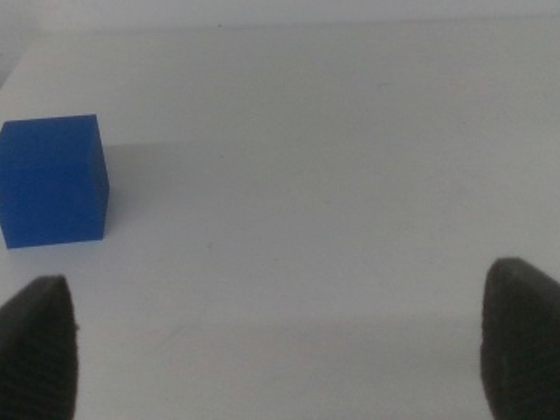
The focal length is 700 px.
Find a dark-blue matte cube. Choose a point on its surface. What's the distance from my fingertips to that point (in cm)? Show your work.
Where the fingertips would meet: at (290, 312), depth ≈ 11.9 cm
Dark-blue matte cube: at (47, 172), depth ≈ 36.1 cm
Forward = object depth - fingertip depth = 36.1 - 11.9 = 24.2 cm
Right of the fingertips ≈ -11.7 cm
Down from the fingertips ≈ -1.3 cm
Total distance = sqrt(forward^2 + right^2 + down^2) = sqrt(24.2^2 + (-11.7)^2 + (-1.3)^2) = 26.9 cm
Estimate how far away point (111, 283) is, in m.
0.358
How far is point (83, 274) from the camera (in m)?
0.365
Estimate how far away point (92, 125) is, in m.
0.392
